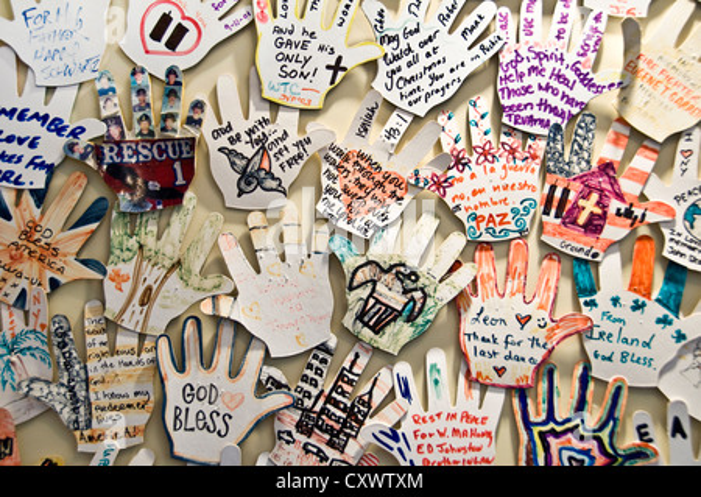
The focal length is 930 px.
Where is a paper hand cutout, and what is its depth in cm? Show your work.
Position in the image: (279, 287)
Opposite edges: (260, 212), (293, 354)
Size in the image = √((293 - 260)² + (354 - 212)²) = 146 px
Physical size ≈ 17.0 cm
Distance from the camera = focal length · physical size / size in the image = 930 · 17.0 / 146 = 108.3 cm
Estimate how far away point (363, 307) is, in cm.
109.2
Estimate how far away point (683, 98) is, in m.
1.085
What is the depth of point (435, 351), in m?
1.107
